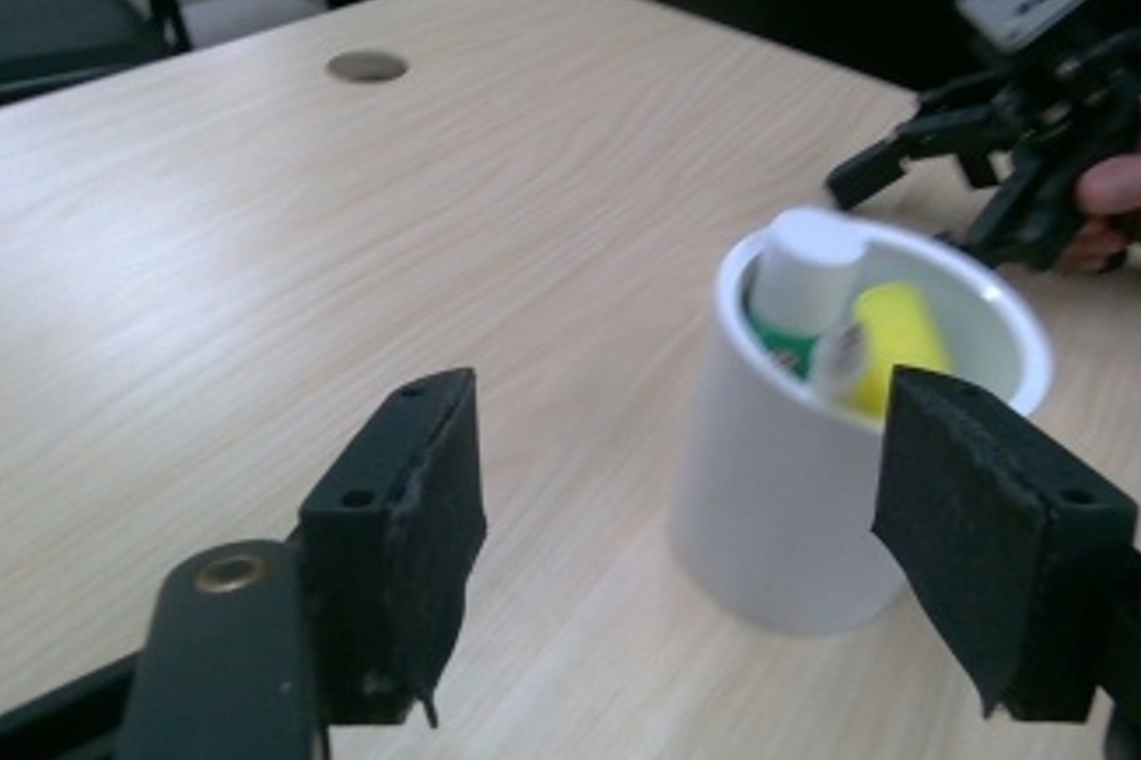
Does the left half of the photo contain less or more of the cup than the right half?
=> Less.
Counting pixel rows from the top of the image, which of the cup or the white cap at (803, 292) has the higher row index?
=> The cup.
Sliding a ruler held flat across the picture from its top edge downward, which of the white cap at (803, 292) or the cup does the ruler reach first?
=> The white cap.
